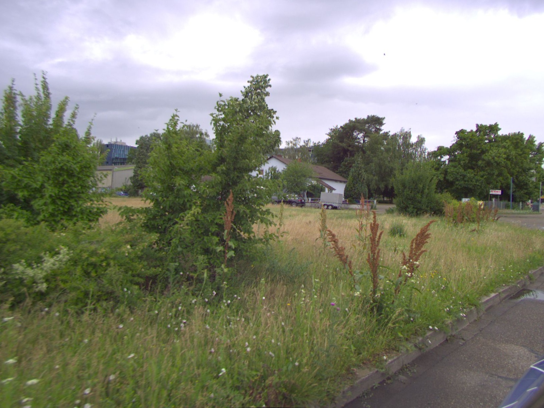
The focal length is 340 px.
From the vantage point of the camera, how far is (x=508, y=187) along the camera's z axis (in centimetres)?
4238

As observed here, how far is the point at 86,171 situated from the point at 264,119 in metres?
3.22

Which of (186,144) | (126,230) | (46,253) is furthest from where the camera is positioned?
(186,144)

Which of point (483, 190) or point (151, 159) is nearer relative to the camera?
point (151, 159)

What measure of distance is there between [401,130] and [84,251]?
84.1 metres

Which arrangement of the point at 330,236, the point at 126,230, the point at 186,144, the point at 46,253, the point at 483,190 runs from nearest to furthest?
the point at 46,253
the point at 126,230
the point at 186,144
the point at 330,236
the point at 483,190

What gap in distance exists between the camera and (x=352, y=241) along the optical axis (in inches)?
332

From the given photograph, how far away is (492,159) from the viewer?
117 ft

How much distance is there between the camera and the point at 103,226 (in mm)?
4194

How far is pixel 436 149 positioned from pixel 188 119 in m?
40.9

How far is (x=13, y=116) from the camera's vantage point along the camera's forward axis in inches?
195

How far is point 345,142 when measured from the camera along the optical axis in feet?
257

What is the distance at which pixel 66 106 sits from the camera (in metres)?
6.77

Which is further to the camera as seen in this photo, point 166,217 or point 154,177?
point 166,217

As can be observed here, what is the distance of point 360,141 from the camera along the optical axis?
79.4 m

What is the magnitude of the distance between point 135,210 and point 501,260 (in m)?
7.11

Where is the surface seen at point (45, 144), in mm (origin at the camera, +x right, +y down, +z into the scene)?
(-21008, -5292, 31070)

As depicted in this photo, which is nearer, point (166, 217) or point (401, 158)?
point (166, 217)

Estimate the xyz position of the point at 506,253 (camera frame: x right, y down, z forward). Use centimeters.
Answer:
(545, 110, 789)

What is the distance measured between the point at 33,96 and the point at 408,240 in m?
8.47

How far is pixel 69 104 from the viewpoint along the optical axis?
654 cm

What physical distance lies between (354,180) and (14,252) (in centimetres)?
4291

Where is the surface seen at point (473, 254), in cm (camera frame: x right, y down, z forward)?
(439, 106, 742)
